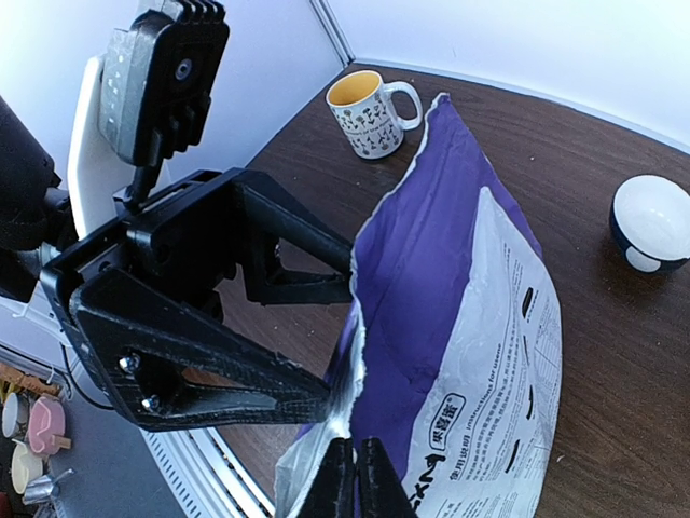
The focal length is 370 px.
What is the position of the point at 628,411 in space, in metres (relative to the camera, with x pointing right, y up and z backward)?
(0.280, -0.157, -0.272)

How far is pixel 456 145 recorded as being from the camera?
0.434ft

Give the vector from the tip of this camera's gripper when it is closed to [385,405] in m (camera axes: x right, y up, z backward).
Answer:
(0.009, 0.011, -0.010)

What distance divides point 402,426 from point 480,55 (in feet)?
2.146

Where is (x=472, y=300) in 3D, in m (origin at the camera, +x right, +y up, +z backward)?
(0.044, -0.016, -0.128)

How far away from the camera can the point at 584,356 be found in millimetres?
319

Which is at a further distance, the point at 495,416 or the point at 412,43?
the point at 412,43

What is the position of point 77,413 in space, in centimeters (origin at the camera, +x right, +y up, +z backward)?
(-56.8, -32.6, -56.2)

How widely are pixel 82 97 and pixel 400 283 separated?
0.402 ft

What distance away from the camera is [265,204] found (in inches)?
5.98

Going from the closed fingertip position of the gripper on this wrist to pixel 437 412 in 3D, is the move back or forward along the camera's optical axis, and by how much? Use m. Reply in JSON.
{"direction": "forward", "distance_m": 0.020}

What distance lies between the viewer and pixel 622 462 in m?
0.250

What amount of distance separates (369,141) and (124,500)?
0.709 metres

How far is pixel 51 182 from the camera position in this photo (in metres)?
0.137

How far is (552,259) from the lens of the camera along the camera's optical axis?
38.5 centimetres

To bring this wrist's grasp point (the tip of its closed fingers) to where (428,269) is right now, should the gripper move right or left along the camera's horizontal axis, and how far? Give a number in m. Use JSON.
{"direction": "right", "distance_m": 0.024}

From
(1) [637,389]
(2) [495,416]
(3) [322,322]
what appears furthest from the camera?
(3) [322,322]

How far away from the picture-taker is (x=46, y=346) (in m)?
0.579

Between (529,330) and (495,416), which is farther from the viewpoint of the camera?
(529,330)

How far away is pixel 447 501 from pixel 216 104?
749 millimetres

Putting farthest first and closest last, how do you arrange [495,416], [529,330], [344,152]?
1. [344,152]
2. [529,330]
3. [495,416]

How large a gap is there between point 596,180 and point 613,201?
10.0 centimetres

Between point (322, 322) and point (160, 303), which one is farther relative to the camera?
point (322, 322)

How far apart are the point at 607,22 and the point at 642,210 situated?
0.266m

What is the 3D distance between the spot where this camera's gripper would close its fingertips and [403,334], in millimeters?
39

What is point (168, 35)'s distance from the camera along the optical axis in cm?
8.2

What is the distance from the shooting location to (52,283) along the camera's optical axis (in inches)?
3.59
